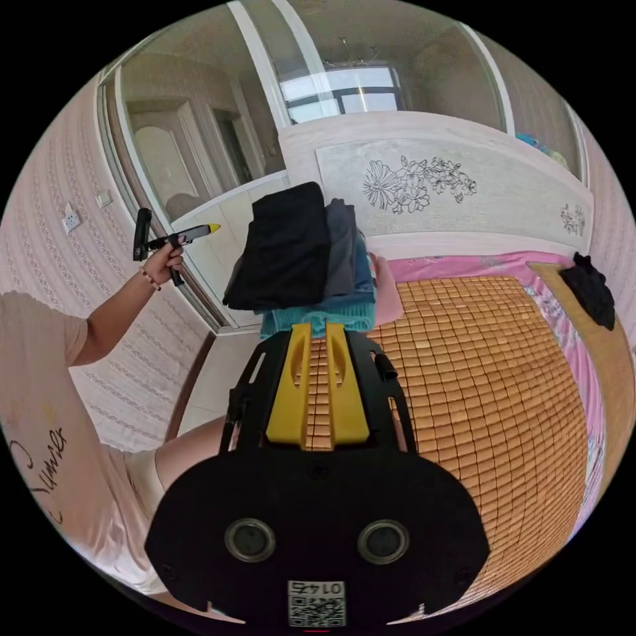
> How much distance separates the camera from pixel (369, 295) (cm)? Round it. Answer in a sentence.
The z-distance from the camera to pixel (369, 295) is 38 centimetres.
